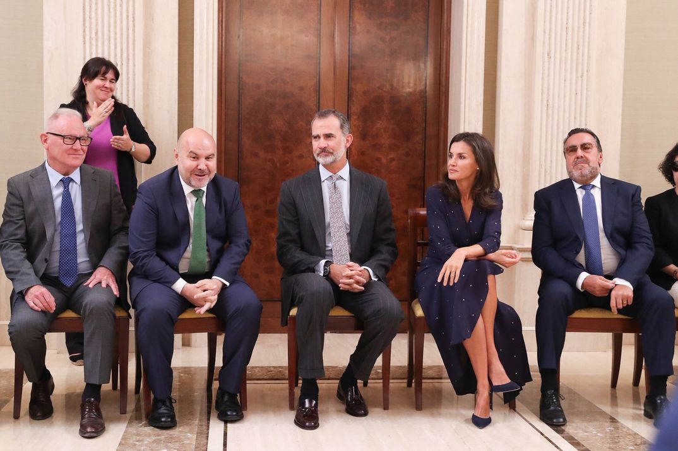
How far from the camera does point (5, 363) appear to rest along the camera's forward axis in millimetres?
4277

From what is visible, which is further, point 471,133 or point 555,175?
point 555,175

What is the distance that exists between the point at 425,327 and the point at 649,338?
3.46 feet

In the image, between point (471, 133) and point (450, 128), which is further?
point (450, 128)

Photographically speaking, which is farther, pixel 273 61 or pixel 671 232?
pixel 273 61

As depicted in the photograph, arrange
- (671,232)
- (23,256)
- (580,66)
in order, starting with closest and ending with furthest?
(23,256) → (671,232) → (580,66)

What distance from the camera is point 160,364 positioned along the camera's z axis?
3223mm

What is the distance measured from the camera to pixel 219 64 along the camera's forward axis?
4902 mm

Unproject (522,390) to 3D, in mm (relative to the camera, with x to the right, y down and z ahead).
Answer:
(985, 885, 3963)

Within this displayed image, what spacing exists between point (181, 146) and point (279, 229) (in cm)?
65

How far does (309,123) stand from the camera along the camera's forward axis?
16.7 ft

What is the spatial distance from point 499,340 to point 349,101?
7.32 ft

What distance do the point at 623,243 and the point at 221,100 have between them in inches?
106

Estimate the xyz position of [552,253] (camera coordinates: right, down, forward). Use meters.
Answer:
(1.09, 0.15, 3.77)

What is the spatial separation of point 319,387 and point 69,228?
4.99 feet

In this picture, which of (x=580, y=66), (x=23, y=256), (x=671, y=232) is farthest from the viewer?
(x=580, y=66)

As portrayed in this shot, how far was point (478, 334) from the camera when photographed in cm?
341

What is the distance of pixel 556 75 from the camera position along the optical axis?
4820 mm

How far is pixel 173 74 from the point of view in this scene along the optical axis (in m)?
4.58

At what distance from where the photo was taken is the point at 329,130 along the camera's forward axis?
12.1ft

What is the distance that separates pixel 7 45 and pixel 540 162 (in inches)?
135

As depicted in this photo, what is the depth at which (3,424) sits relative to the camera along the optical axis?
3.22m

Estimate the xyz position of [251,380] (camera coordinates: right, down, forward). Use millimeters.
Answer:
(-479, 850, 4039)
